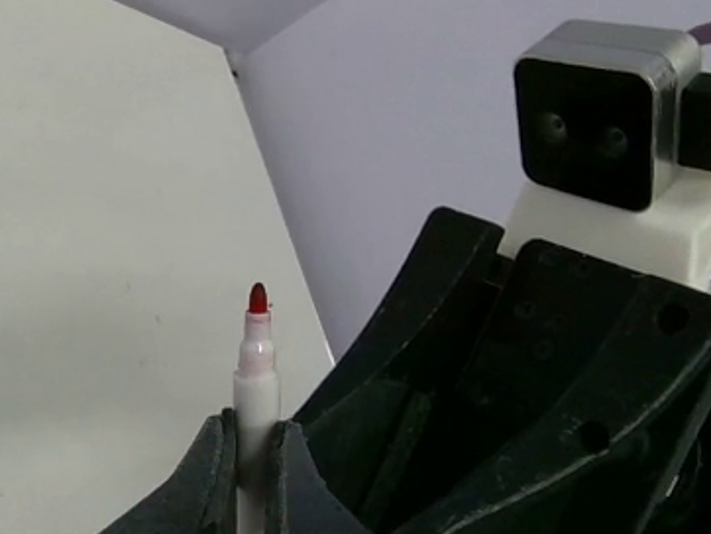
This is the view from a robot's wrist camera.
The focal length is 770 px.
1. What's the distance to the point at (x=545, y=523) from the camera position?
17.6 cm
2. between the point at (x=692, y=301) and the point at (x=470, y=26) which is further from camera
the point at (x=470, y=26)
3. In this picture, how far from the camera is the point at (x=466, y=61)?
86.4 cm
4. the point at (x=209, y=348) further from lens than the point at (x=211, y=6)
nope
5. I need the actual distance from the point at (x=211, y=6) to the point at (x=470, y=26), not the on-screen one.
28.0 cm
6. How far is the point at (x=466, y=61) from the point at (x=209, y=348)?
42.9 cm
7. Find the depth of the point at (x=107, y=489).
50.4 cm
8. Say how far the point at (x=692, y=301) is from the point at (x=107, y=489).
43.3 cm
